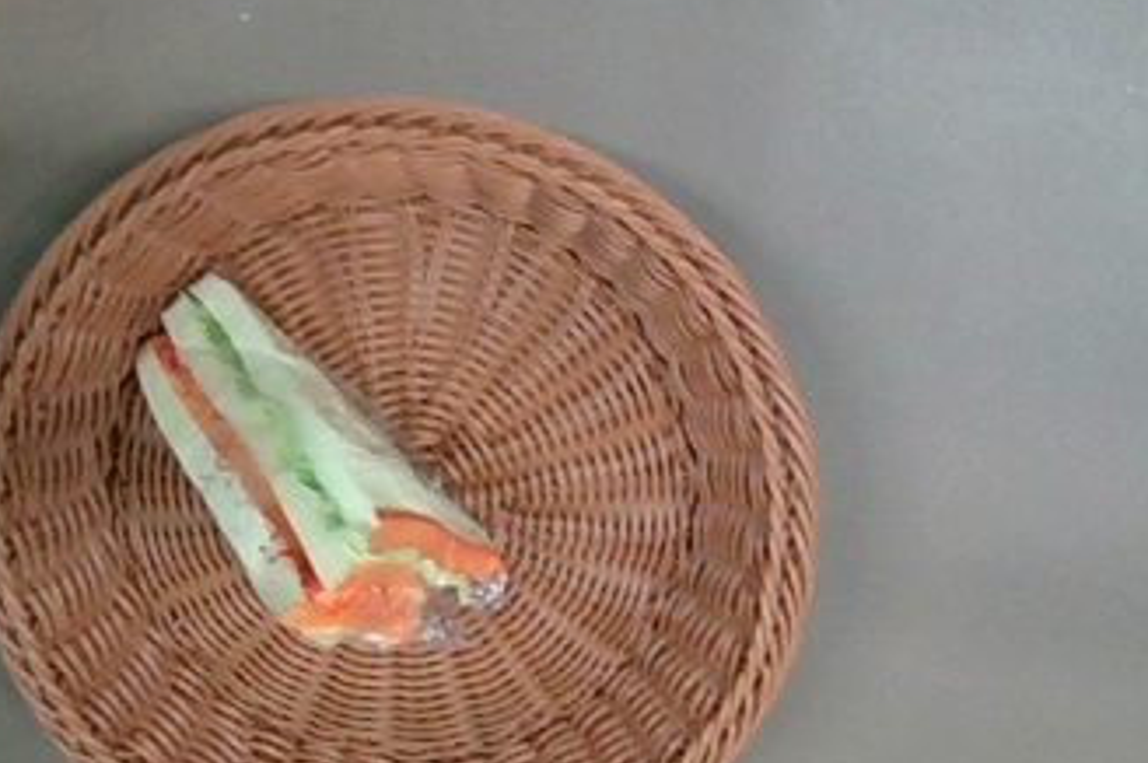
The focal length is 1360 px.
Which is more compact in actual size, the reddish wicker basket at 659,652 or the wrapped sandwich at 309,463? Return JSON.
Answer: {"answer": "wrapped sandwich"}
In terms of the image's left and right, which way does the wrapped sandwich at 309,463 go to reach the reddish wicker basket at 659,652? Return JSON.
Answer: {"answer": "right"}
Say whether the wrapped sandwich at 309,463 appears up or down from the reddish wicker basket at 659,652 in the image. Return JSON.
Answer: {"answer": "up"}
